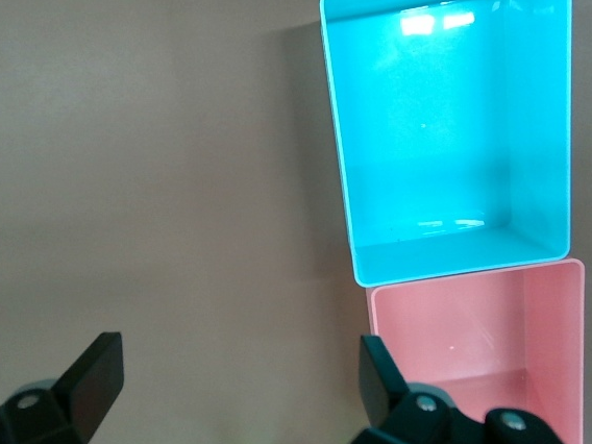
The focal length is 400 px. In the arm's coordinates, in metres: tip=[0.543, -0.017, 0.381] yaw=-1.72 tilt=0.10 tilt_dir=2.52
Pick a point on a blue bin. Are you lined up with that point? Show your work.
Blue bin: at (437, 122)
Where the gripper would land: (273, 185)
Offset right in the picture: about 0.210 m
Offset up in the picture: about 0.080 m
Picture right, in the arm's axes = (cos(yaw), sin(yaw)) = (cos(-1.72), sin(-1.72)) = (-0.149, -0.989)
Picture up, in the arm's axes = (-sin(yaw), cos(yaw)) = (0.989, -0.149)
Move = offset right * picture right + offset up * picture up = 0.210 * (-0.149, -0.989) + 0.080 * (0.989, -0.149) = (0.048, -0.220) m
Target = tip + move = (0.543, -0.017) + (0.048, -0.220) = (0.591, -0.237) m
Distance to move = sqrt(0.048^2 + (-0.220)^2) = 0.225 m
Lined up (within 0.02 m)? 0.225 >= 0.02, so no
